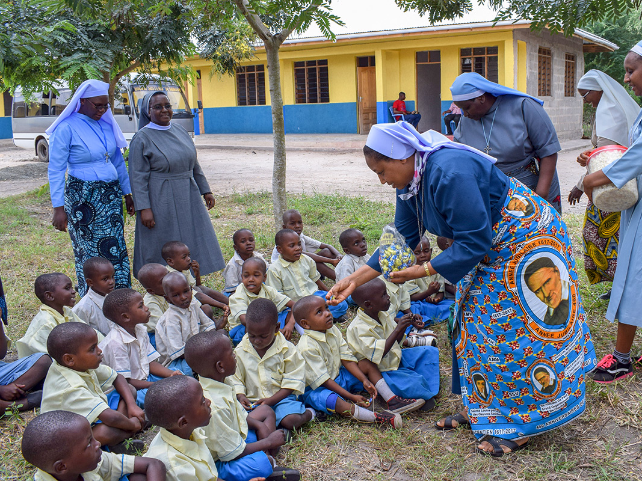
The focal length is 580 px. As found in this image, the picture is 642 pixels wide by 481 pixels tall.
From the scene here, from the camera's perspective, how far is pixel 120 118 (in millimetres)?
14723

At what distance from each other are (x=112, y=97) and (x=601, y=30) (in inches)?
769

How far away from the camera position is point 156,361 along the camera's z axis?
360 centimetres

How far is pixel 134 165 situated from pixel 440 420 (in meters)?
2.91

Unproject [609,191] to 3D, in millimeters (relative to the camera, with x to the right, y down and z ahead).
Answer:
(1538, -261, 3093)

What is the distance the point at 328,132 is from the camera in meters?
19.7

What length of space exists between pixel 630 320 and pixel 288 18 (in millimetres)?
3404

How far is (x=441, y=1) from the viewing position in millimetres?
4955

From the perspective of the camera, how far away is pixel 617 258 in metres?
3.66

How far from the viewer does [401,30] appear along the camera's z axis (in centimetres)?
1605

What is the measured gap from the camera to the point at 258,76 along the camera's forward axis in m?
20.2

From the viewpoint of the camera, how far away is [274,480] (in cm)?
257

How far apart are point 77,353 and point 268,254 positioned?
3362 millimetres

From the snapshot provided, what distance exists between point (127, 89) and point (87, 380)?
507 inches

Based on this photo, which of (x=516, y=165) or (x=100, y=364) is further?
(x=516, y=165)

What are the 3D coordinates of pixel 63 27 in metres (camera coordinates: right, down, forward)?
(-2.75, -2.28, 6.13)

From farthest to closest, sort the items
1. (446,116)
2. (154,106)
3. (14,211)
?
(446,116) > (14,211) > (154,106)

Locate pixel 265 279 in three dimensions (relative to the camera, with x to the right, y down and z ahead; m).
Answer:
(-0.42, 0.30, 4.32)

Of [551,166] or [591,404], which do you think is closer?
[591,404]

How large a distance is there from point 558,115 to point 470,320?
16.7 metres

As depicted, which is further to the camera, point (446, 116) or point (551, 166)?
point (446, 116)

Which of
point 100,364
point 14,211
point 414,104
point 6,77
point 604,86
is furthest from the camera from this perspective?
point 414,104

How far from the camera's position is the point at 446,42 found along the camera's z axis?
16282 millimetres
